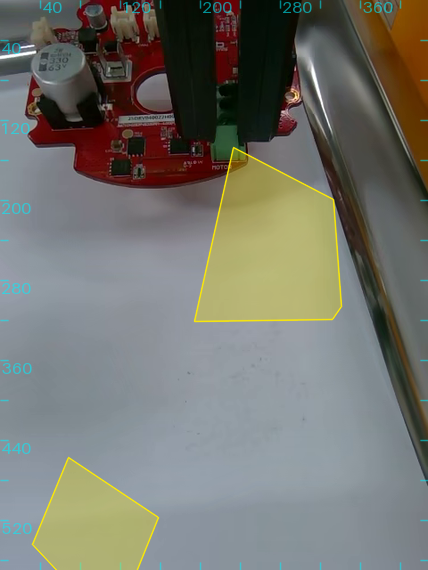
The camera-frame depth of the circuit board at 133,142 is 0.116 meters.
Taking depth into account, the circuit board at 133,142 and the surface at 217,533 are 0.119 meters apart.
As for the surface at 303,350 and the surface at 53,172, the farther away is the surface at 53,172.
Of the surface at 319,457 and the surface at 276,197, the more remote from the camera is the surface at 276,197.
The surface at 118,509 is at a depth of 0.094 meters.
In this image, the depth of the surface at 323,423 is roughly 0.099 meters.
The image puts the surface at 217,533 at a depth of 0.091 meters.
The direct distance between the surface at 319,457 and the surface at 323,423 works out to 0.009 meters.
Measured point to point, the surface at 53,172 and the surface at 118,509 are 0.123 meters apart.
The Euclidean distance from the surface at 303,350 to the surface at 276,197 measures 0.057 meters.
